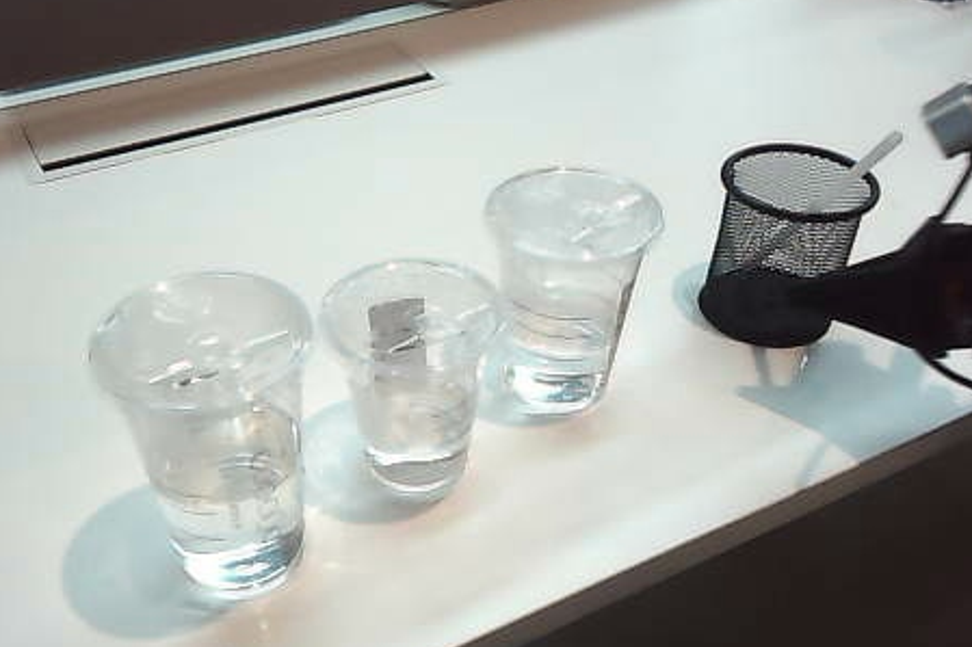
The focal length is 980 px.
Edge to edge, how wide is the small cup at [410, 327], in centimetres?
6.9 centimetres
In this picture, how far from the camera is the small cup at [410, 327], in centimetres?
49.4 centimetres
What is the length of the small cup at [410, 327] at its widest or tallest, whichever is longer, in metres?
0.118 metres
